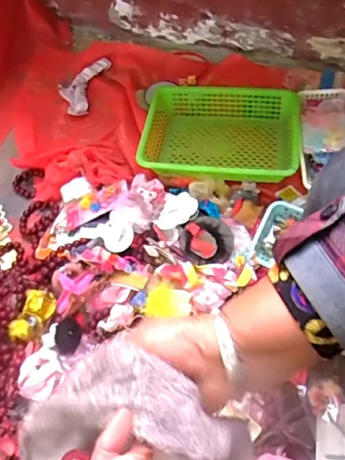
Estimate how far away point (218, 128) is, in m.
0.916
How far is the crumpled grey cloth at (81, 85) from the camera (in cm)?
112.0
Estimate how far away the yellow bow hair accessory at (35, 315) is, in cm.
75.3
